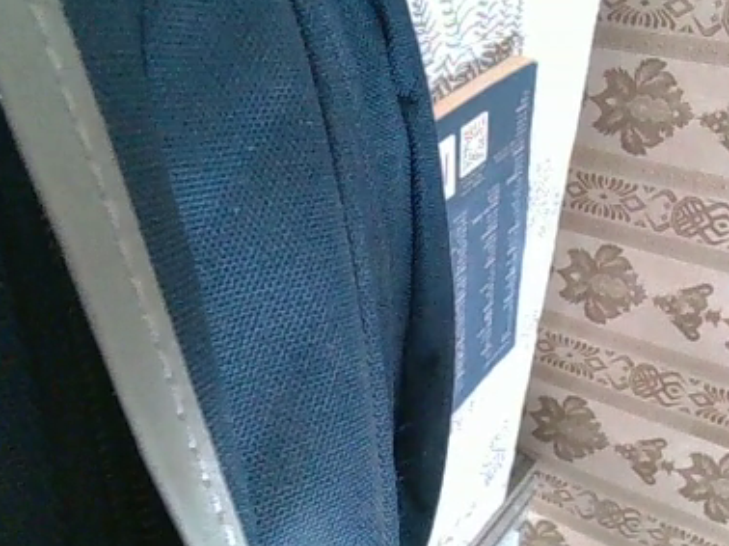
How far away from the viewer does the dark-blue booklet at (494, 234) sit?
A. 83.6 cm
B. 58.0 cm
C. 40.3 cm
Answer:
C.
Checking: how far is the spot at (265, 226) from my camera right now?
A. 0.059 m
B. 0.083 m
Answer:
B.
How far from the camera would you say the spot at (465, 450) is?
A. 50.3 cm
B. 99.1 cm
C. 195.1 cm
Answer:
A.
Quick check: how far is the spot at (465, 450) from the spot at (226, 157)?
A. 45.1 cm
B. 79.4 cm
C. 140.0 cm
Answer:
A.
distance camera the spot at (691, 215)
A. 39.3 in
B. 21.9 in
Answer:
B.
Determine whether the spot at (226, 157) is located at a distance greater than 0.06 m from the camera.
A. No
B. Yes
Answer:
B.
